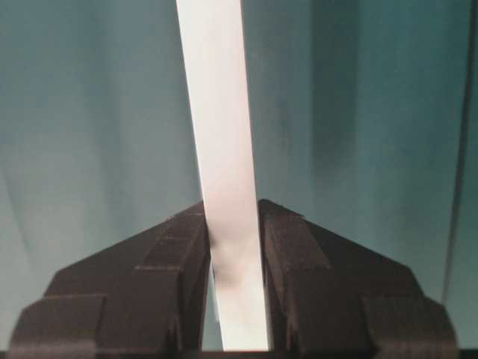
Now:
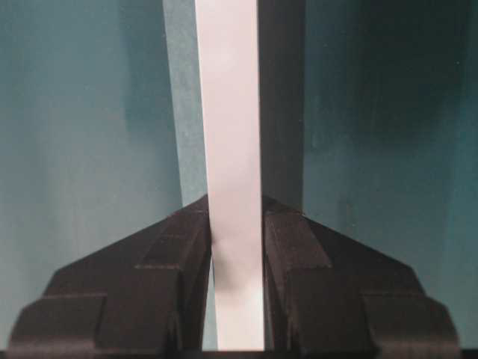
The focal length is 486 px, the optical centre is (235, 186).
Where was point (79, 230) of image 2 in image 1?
[126, 117]
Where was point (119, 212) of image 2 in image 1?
[148, 104]
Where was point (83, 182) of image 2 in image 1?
[128, 86]
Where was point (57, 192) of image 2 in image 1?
[114, 93]
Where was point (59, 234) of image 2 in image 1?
[114, 120]
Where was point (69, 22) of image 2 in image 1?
out of view
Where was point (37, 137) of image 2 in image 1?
[103, 61]
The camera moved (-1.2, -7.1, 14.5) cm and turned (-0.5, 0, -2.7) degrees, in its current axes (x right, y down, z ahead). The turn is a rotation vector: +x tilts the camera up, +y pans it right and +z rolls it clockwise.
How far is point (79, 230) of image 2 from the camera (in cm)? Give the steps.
Same point in image 1: (126, 117)
Lens distortion: small
Without the rotation = (126, 117) rotated by (0.5, 0, 2.7) degrees = (129, 108)
Shift in y = 108 - 230 = -122 px
Pixels from centre = 108 - 186 = -78 px
Depth = (focal length · move down - pixels from centre · move ahead) / shift = (486 · (-7.1) - (-78) · 14.5) / (-122) = (-3450.6 - (-1131)) / (-122) = -2319.6 / (-122) = 19.0 cm
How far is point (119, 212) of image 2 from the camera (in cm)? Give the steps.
Same point in image 1: (148, 104)
Lens distortion: small
Without the rotation = (148, 104) rotated by (0.5, 0, 2.7) degrees = (152, 96)
Shift in y = 96 - 212 = -116 px
Pixels from centre = 96 - 186 = -90 px
Depth = (focal length · move down - pixels from centre · move ahead) / shift = (486 · (-7.1) - (-90) · 14.5) / (-116) = (-3450.6 - (-1305)) / (-116) = -2145.6 / (-116) = 18.5 cm
